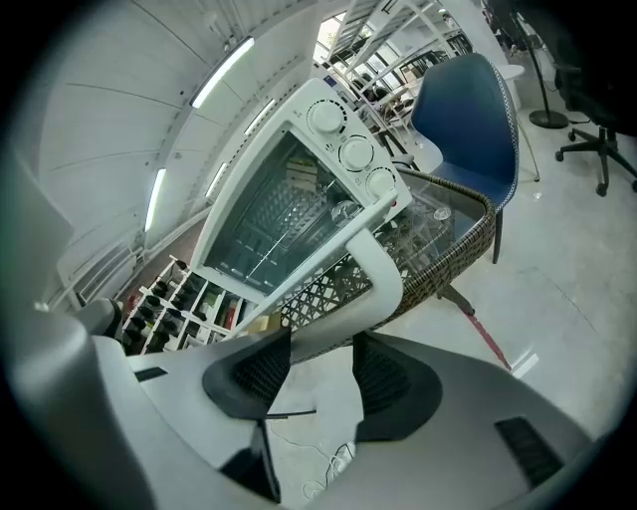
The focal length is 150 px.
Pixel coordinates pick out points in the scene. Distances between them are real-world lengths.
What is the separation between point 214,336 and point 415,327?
2.917m

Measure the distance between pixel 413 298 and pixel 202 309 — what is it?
3307mm

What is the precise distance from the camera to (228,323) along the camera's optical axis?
2609 millimetres

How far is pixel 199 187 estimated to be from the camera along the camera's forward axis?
11.004 feet

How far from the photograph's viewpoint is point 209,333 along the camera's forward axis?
2.048 meters

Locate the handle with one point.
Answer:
(372, 269)

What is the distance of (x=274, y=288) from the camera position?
0.408 meters

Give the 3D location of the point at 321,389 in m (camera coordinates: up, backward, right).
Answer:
(-0.948, -0.844, 0.002)

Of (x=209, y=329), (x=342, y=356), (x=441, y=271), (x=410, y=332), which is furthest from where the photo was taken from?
(x=209, y=329)

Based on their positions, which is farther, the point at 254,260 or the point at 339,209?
the point at 254,260

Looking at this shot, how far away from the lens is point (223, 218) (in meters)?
0.229

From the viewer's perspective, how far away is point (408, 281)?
19.4cm

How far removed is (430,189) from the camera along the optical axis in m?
0.254

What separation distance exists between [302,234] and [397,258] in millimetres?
351

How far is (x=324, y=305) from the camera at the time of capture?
32.0 cm

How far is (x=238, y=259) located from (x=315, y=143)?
13.20 inches

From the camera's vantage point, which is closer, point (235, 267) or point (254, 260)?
point (235, 267)

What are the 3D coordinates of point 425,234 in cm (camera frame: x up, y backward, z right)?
(3.5, -22.8, 17.9)
